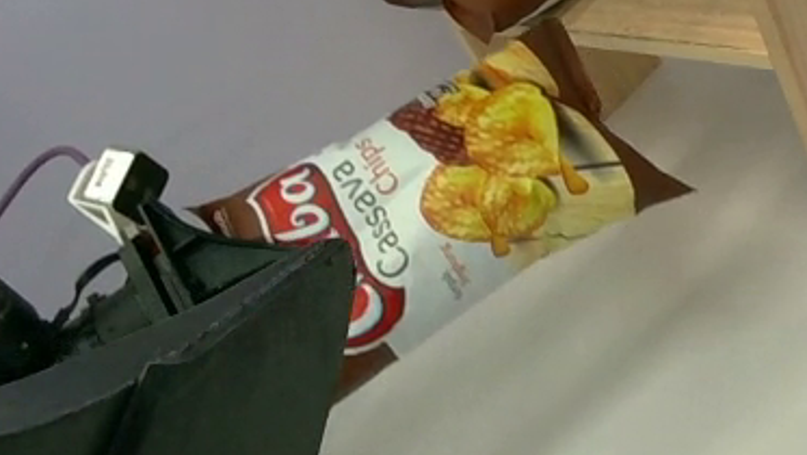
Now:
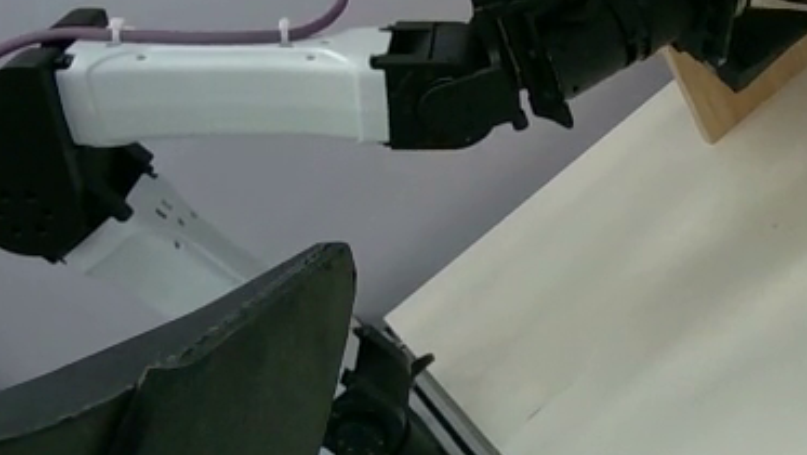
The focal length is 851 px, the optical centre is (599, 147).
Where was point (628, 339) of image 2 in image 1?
[488, 388]
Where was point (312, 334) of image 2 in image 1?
on the gripper
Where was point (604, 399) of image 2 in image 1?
out of view
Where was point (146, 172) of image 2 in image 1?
moved
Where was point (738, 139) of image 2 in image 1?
hidden
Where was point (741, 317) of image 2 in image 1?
[596, 352]
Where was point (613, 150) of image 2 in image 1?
hidden
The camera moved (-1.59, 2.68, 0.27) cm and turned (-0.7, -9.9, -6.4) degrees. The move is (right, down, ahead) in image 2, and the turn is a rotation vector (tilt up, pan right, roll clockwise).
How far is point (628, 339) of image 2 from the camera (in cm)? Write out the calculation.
Match in image 1: (488, 388)
Lens distortion: small
With the camera's turn undone = (488, 388) rotated by (0.7, 9.9, 6.4) degrees = (610, 369)
Parallax in y = 369 − 339 = 30 px
Pixels from centre = 369 − 147 = 222 px
Depth = (focal length × move down − pixels from centre × move ahead) ÷ parallax = (851 × 2.68 − 222 × 0.27) ÷ 30 = (2280.68 − 59.94) ÷ 30 = 2220.74 ÷ 30 = 74.0 cm
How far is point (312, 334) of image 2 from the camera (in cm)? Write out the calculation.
Match in image 1: it moves with the camera, so can't triangulate
Depth by eye ≈ 12.8 cm
